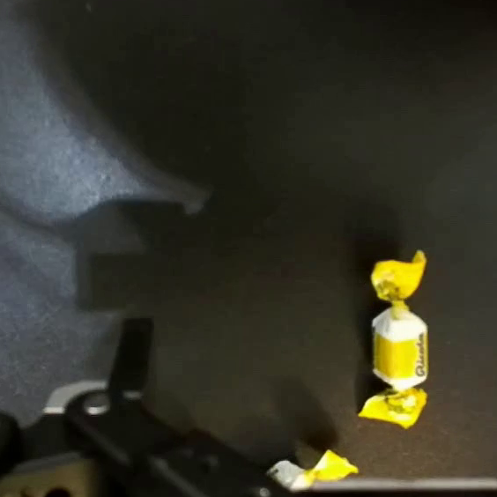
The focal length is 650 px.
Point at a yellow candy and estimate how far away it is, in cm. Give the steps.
Pixel: (396, 407)
Edges: (370, 397), (421, 410)
Size in pixels = √((421 - 370)² + (410 - 397)²) = 53 px
Real size ≈ 1.7 cm
Distance from the camera = focal length · real size / size in pixels = 650 · 1.7 / 53 = 20.8 cm
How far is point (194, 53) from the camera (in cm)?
18.2
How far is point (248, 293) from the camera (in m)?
0.21
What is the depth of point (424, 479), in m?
0.23
